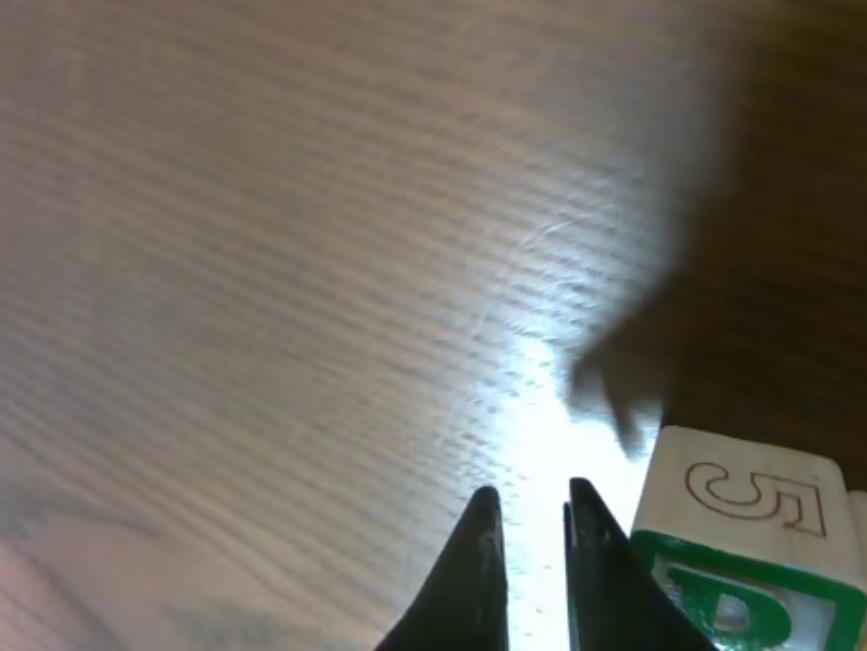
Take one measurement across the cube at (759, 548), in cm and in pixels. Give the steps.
Physical size ≈ 2.9 cm
Opposite edges: (634, 523), (862, 570)
Apparent size = √((862 - 634)² + (570 - 523)²) = 233 px
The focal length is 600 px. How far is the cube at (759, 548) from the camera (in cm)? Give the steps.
Depth = focal length × physical size / apparent size = 600 × 2.9 / 233 = 7.5 cm
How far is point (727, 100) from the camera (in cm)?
8.8
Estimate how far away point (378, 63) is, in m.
0.11
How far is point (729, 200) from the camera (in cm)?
9.2
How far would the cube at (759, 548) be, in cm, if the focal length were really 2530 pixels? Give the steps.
Depth = focal length × physical size / apparent size = 2530 × 2.9 / 233 = 31.5 cm
